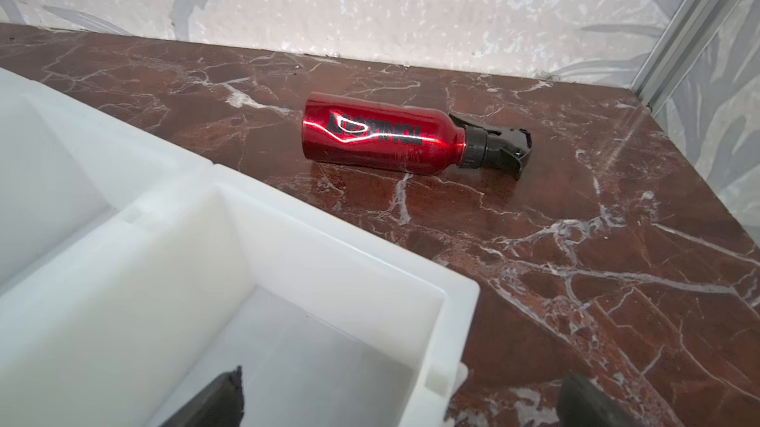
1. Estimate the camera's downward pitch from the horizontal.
49 degrees.
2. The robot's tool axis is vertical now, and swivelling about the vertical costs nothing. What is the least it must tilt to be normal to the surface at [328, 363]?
2 degrees.
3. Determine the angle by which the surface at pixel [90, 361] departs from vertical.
2 degrees.
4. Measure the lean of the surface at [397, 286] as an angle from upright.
3 degrees.
